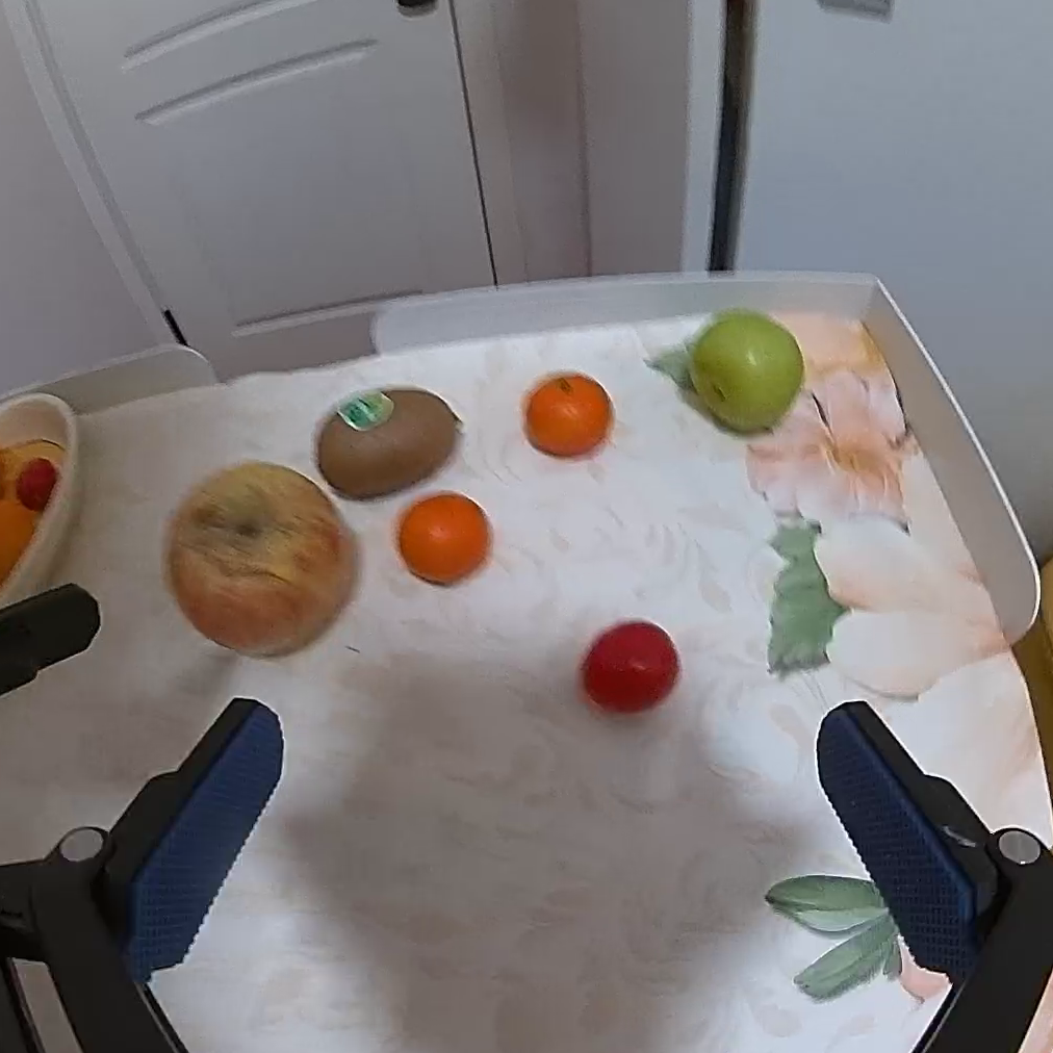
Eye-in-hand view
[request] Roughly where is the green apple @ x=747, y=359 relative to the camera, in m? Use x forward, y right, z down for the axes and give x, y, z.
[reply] [0.255, 0.086, -0.072]
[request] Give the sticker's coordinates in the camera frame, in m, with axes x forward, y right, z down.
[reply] [0.261, -0.076, -0.050]
